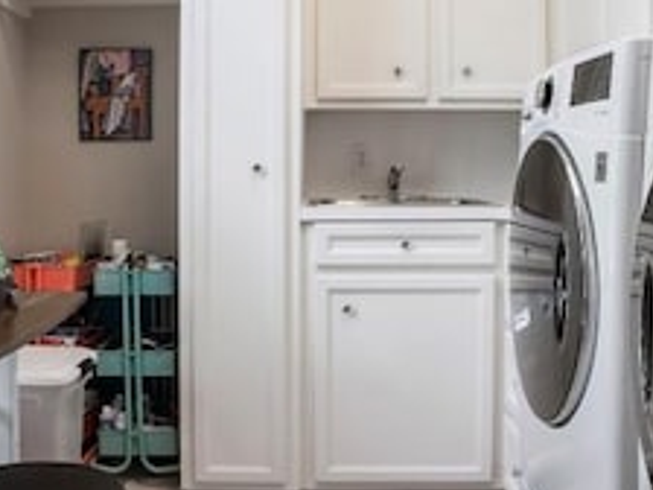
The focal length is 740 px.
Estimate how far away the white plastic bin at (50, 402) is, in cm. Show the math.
Edges: (55, 344), (53, 461)
Physical span ≈ 34.2 cm
Span in the image = sqrt((55 - 53)^2 + (461 - 344)^2) = 117 px
Depth = focal length * physical span / span in the image = 740 * 34.2 / 117 = 216.3 cm
